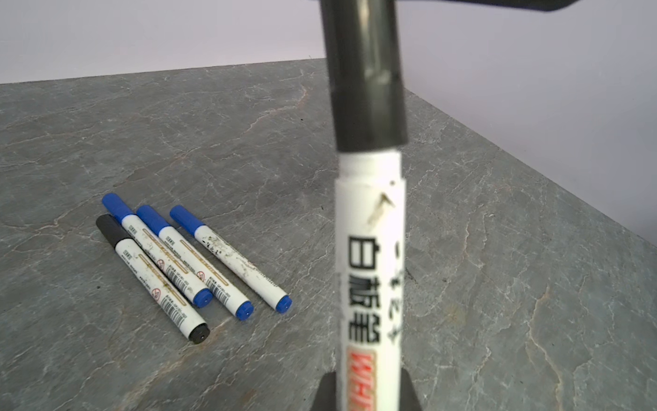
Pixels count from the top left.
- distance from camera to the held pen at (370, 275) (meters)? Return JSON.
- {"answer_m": 0.051}
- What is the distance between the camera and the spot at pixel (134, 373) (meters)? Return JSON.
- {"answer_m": 0.210}
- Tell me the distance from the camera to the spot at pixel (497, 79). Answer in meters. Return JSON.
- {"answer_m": 0.549}
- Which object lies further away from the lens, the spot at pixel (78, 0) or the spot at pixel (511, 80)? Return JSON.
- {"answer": "spot at pixel (511, 80)"}
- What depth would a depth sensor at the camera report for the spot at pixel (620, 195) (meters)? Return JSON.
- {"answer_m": 0.459}
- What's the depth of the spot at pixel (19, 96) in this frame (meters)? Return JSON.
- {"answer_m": 0.399}
